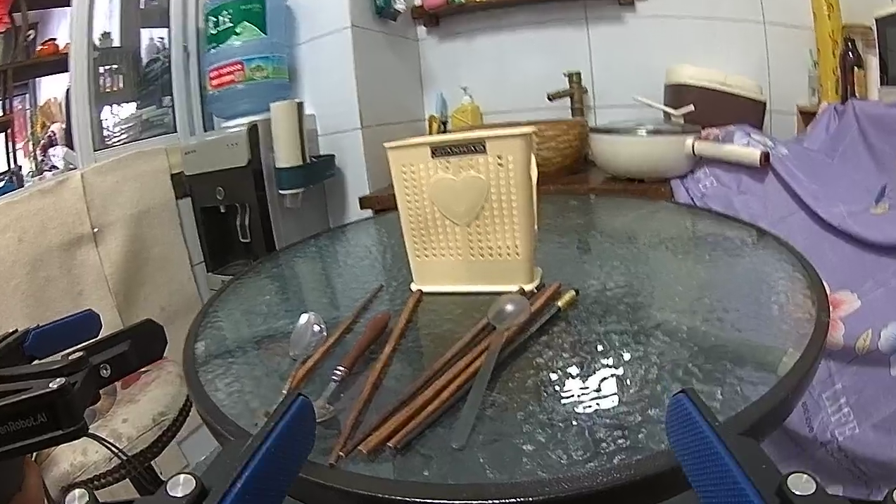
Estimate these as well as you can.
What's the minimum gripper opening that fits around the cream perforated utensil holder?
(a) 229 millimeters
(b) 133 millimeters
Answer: b
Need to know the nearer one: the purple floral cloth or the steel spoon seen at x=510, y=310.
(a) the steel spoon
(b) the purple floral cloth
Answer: a
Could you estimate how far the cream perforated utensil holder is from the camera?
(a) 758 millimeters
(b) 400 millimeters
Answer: b
